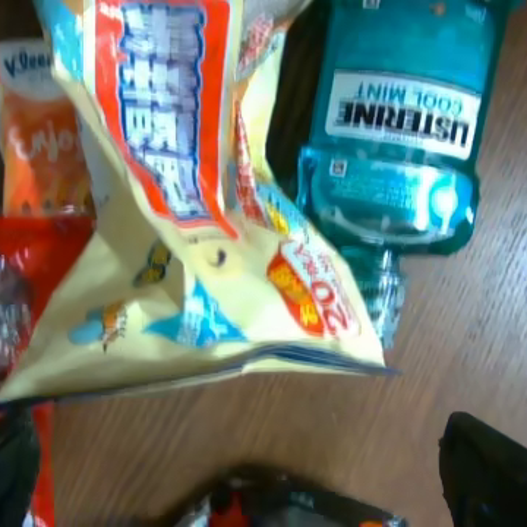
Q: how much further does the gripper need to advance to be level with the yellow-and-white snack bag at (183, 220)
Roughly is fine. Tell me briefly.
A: Looks like 60 millimeters.
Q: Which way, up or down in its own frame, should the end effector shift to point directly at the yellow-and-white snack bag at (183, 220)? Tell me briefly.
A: It's up in the gripper's frame.
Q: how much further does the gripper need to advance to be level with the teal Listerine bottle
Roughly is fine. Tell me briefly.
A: Looks like 108 millimeters.
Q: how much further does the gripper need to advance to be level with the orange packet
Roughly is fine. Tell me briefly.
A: Looks like 113 millimeters.
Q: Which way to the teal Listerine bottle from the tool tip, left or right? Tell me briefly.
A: Right, I think.
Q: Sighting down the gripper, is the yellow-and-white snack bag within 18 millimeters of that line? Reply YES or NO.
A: NO
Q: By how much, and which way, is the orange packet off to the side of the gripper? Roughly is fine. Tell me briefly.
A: That's 77 millimeters to the left.
